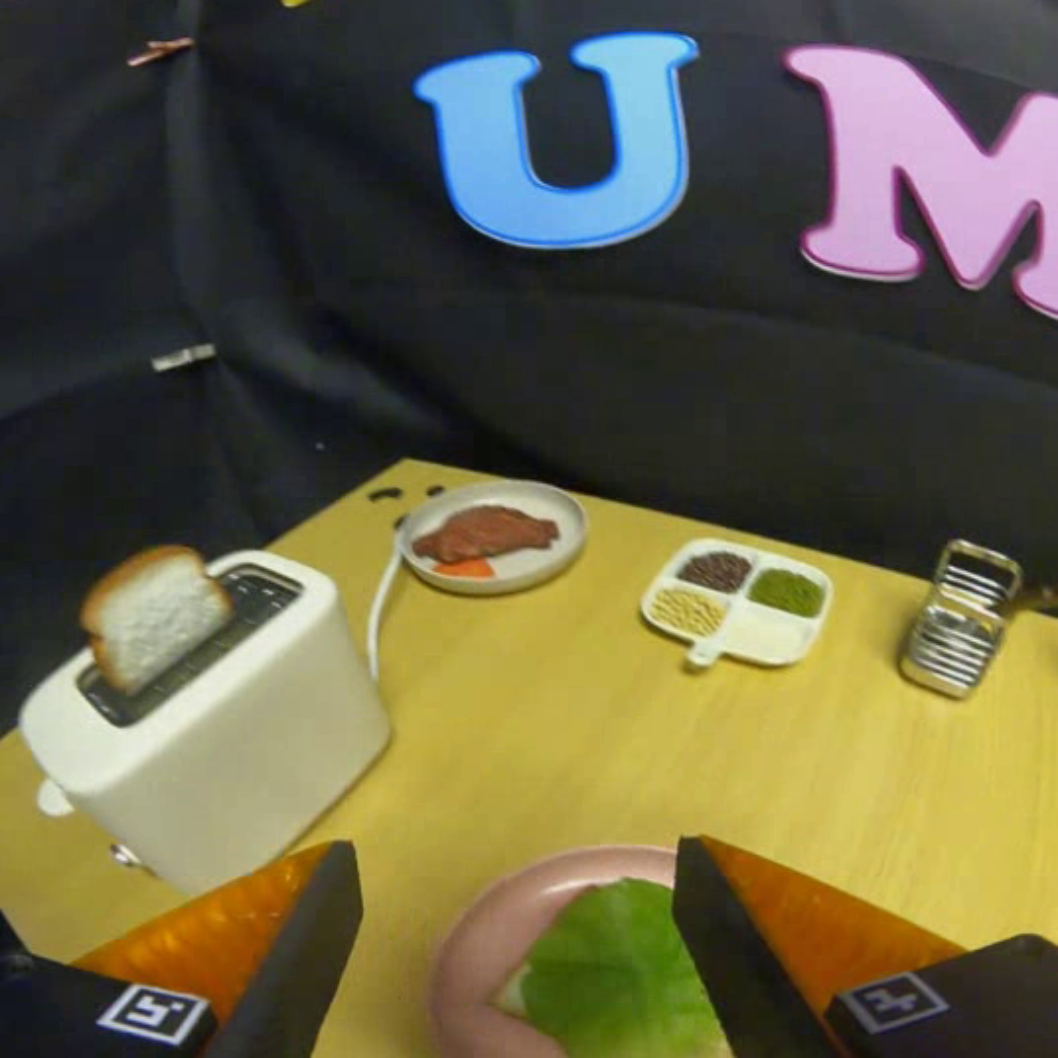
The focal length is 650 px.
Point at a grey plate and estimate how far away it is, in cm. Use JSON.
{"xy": [563, 520], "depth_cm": 70.0}
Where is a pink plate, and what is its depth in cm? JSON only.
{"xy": [470, 970], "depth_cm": 30.8}
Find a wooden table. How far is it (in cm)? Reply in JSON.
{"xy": [1017, 812], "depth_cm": 34.5}
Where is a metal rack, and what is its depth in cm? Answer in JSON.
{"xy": [962, 622], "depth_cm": 44.1}
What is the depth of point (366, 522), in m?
0.782
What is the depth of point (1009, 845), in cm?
32.5
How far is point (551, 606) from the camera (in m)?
0.600
